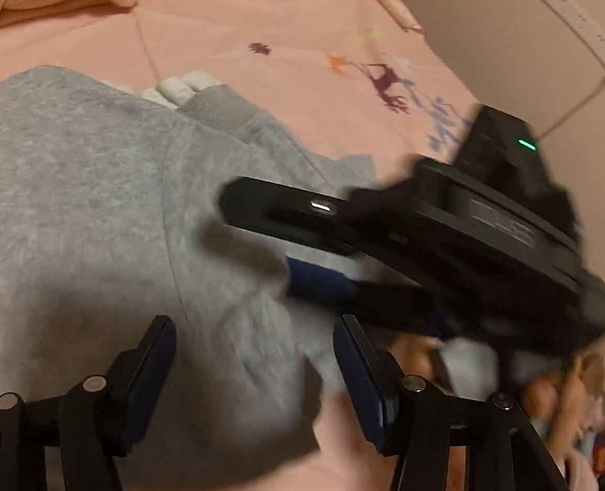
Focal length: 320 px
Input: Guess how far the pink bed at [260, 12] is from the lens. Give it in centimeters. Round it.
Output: It's about 38 cm away.
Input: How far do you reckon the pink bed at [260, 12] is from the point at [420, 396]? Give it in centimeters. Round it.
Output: 50 cm or so.
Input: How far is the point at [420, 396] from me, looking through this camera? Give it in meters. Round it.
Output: That's 0.07 m.
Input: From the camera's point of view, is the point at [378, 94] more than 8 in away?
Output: yes
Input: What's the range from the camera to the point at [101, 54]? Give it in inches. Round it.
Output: The point at [101, 54] sits about 9 in away.
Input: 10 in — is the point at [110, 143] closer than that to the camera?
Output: yes
